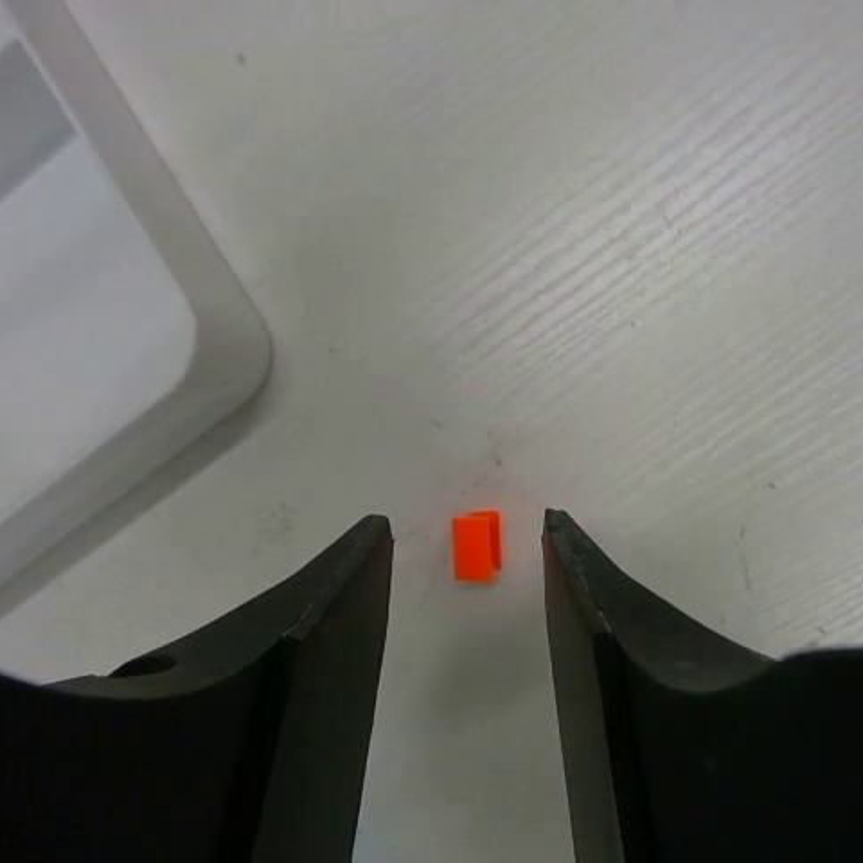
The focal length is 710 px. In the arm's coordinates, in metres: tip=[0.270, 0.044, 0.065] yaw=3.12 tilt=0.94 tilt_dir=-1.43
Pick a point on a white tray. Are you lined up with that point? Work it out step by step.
White tray: pixel (88, 333)
Going straight down, the gripper lands at: (501, 516)
Gap right in the image ≈ -0.123 m
Gap up in the image ≈ 0.053 m
Image right, in the arm's axes = (cos(yaw), sin(yaw)) = (cos(3.12), sin(3.12)) = (-1.000, 0.022)
Image up, in the arm's axes = (-sin(yaw), cos(yaw)) = (-0.022, -1.000)
Move = gap right × image right + gap up × image up = -0.123 × (-1.000, 0.022) + 0.053 × (-0.022, -1.000) = (0.122, -0.056) m
Goal = tip + move = (0.270, 0.044) + (0.122, -0.056) = (0.392, -0.012) m
Length of the move = √(0.122² + (-0.056)²) = 0.134 m
Lined up (within 0.02 m)? 0.134 ≥ 0.02, so no
